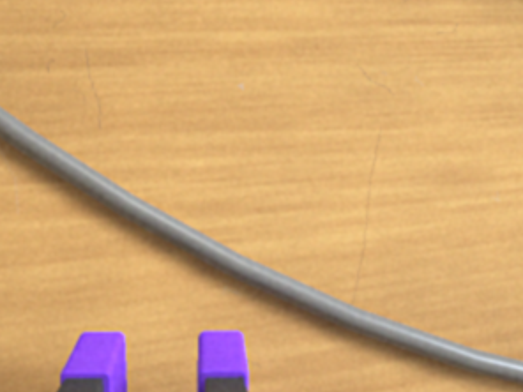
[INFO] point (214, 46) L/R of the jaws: Right.
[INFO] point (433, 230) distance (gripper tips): 9.5 centimeters.
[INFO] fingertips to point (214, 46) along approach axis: 6.7 centimeters.
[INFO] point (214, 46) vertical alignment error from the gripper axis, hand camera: Up: 7.6 centimeters.
